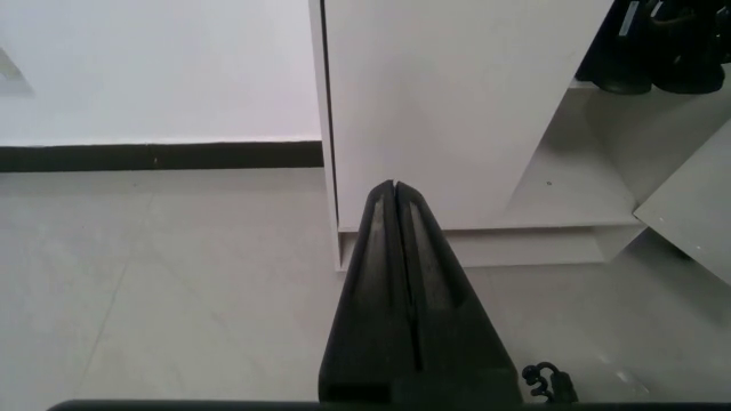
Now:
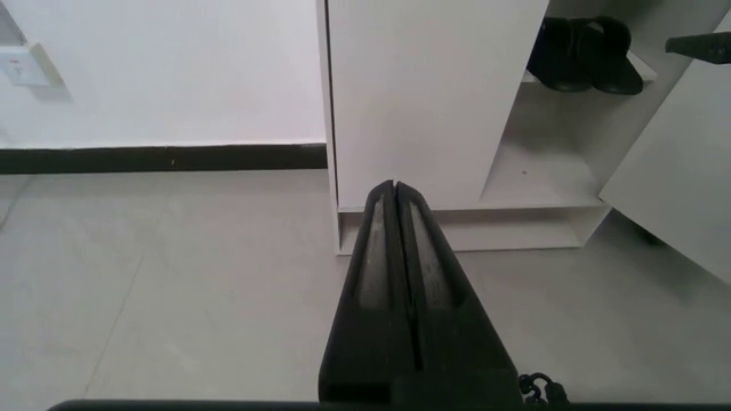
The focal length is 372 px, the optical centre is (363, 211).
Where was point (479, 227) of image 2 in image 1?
[494, 240]
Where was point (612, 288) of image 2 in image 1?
[641, 311]
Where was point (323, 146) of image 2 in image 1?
[320, 145]
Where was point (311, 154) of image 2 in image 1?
[307, 151]
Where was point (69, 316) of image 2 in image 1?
[40, 341]
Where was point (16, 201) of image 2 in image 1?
out of view
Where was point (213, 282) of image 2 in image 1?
[199, 302]
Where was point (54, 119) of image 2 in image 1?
[16, 113]
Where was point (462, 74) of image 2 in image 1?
[489, 84]
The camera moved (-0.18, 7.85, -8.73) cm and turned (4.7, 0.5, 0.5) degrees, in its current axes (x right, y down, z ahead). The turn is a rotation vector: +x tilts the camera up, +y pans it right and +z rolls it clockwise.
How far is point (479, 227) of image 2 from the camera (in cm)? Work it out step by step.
Match in image 1: (494, 240)
Lens distortion: small
Without the rotation = (494, 240) rotated by (-4.7, -0.5, -0.5) degrees = (492, 270)
Disparity in y = 270 - 227 = 43 px
Pixels from centre = 270 - 211 = 59 px
Depth = (focal length · move down - pixels from centre · move ahead) / disparity = (372 · 7.85 - 59 · (-8.73)) / 43 = (2920.2 - (-515.07)) / 43 = 3435.27 / 43 = 79.9 cm
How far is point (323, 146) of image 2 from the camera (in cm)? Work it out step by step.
Match in image 1: (320, 145)
Lens distortion: small
Without the rotation = (320, 145) rotated by (-4.7, -0.5, -0.5) degrees = (317, 176)
Disparity in y = 176 - 146 = 30 px
Pixels from centre = 176 - 211 = -35 px
Depth = (focal length · move down - pixels from centre · move ahead) / disparity = (372 · 7.85 - (-35) · (-8.73)) / 30 = (2920.2 - 305.55) / 30 = 2614.65 / 30 = 87.2 cm
